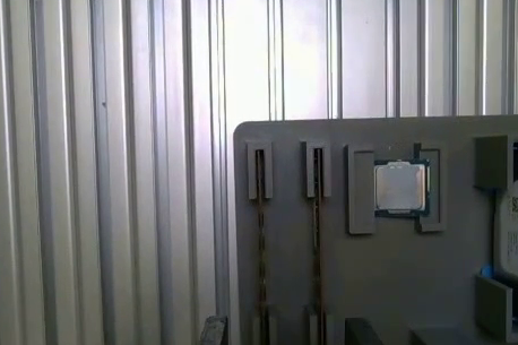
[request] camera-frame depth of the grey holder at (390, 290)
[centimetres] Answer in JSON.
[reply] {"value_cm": 30}
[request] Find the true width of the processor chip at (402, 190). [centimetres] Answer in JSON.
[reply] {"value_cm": 3}
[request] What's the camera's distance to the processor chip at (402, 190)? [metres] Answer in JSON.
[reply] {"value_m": 0.29}
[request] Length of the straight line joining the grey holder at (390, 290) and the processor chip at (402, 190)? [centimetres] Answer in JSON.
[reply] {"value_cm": 7}
